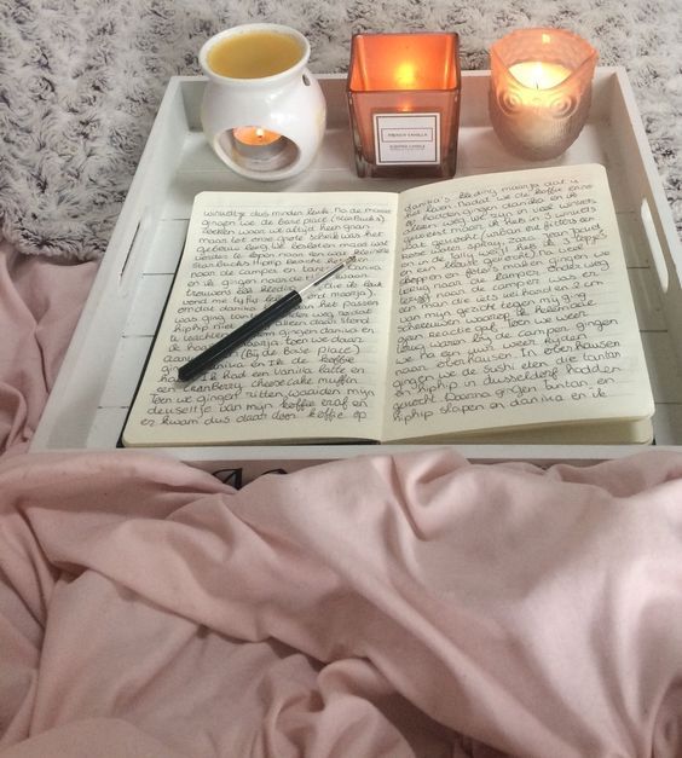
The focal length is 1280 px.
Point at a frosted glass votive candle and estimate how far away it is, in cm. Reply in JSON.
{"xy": [539, 91], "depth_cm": 84.5}
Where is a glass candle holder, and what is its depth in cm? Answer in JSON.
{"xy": [404, 103], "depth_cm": 84.8}
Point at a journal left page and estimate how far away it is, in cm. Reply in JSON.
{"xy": [289, 352], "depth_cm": 79.0}
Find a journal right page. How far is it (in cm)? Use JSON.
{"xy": [515, 310], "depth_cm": 79.1}
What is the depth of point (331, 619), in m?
0.662
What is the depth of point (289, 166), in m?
0.892
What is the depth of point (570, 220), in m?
0.831
